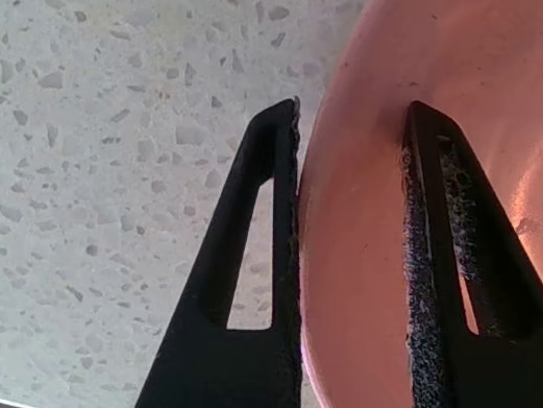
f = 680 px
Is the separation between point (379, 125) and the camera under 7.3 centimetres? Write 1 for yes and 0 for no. 0
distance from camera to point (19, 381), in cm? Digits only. 17.0
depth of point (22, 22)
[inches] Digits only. 4.8
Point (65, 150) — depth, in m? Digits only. 0.136
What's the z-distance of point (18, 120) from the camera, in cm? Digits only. 13.2
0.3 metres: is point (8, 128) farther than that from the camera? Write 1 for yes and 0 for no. 0
